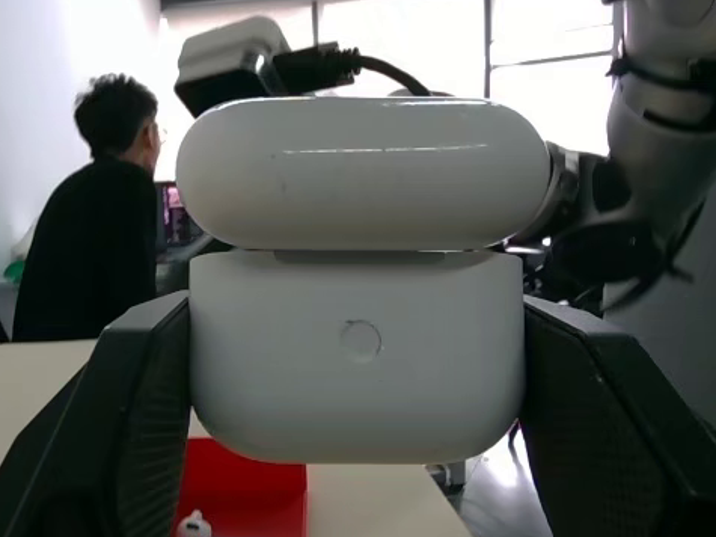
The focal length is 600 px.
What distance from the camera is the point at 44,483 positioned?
0.06 metres

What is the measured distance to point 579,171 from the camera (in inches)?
14.10

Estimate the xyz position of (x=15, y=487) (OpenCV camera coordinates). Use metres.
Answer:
(-0.035, 0.023, 0.058)

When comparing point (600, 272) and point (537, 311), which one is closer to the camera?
point (537, 311)

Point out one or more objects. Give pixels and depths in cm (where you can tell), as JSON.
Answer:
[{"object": "person", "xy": [103, 236]}, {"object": "case", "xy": [359, 297], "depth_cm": 8.7}]

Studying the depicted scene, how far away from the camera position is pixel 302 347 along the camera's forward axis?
0.09 metres

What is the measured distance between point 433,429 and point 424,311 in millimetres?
17

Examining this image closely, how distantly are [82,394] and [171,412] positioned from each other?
0.052ft

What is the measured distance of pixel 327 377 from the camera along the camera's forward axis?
0.282 ft

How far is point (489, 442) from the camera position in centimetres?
8.7

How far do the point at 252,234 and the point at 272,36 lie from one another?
0.18 m

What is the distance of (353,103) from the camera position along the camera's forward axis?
83 mm

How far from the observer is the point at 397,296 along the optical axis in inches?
3.42

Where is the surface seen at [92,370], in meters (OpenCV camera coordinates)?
(-0.032, 0.012, 0.069)

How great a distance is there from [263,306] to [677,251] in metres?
0.36

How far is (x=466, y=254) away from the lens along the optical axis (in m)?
0.09

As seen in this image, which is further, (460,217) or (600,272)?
(600,272)
